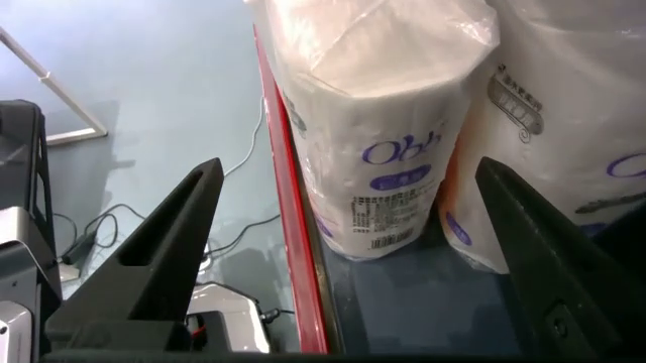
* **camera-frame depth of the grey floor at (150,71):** 1615mm
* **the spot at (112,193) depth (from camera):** 1315mm
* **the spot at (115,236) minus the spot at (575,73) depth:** 1137mm
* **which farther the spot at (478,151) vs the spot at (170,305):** the spot at (478,151)
